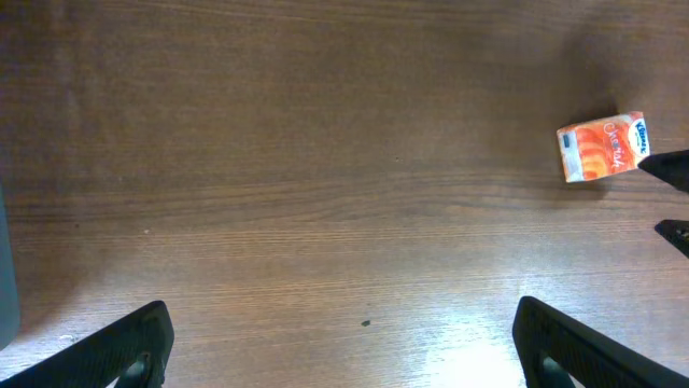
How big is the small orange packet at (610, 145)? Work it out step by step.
Real size ≈ 7.8 cm
Edge pixels: (562, 156), (647, 138)
Size in the image = √((647 - 562)² + (156 - 138)²) = 87 px
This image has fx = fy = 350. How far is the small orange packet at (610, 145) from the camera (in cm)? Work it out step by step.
Distance = focal length · real size / size in the image = 350 · 7.8 / 87 = 31.4 cm
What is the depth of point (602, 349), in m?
0.07
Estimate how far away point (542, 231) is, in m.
0.35
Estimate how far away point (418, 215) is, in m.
0.32
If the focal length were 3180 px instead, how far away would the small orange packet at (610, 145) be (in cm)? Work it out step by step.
Distance = focal length · real size / size in the image = 3180 · 7.8 / 87 = 285.1 cm
